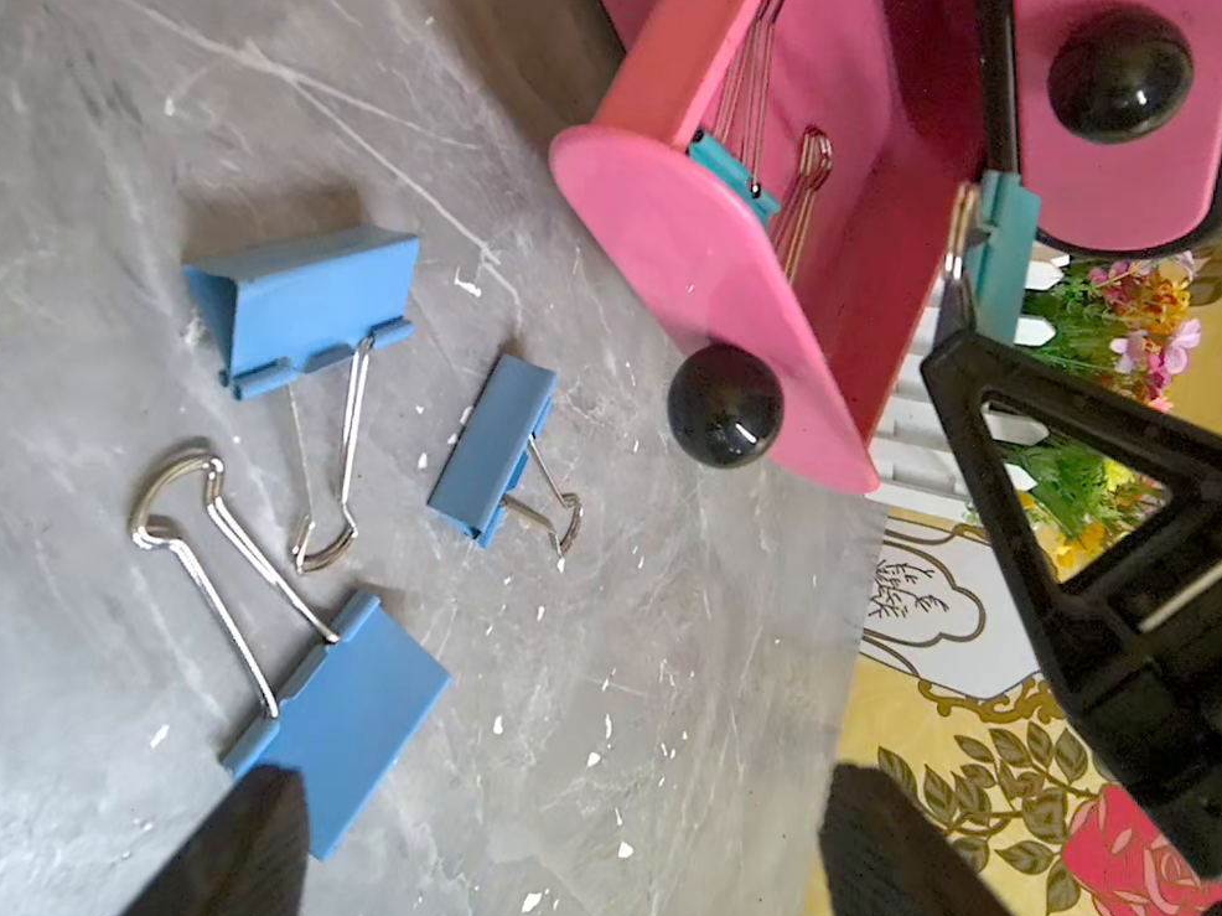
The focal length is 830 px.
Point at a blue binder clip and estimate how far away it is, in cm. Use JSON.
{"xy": [352, 703], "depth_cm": 21.1}
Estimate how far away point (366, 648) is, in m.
0.218
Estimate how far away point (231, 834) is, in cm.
8.0
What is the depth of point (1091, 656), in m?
0.173
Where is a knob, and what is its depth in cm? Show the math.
Position in the image: (1120, 68)
Edges: (1091, 20), (1148, 133)
Span in pixels = √((1148 - 1091)² + (133 - 20)²) = 127 px
True span ≈ 3.1 cm
Distance from the camera = focal length · true span / span in pixels = 830 · 3.1 / 127 = 20.3 cm
